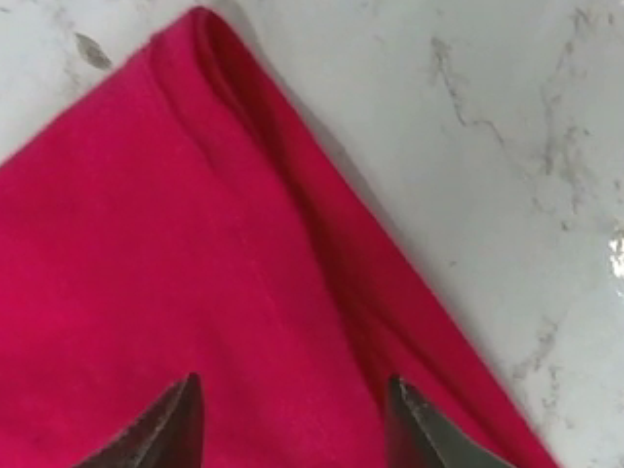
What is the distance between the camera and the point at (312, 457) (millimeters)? Roughly 193 mm.
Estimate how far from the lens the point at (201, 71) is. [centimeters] The camera is 19.3 cm from the point at (201, 71).
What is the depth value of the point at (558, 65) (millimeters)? I'd say 173 mm.
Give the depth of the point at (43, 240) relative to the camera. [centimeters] Around 21.2 cm.
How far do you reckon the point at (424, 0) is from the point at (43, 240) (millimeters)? Looks like 119 mm.
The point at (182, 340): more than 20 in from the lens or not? No.
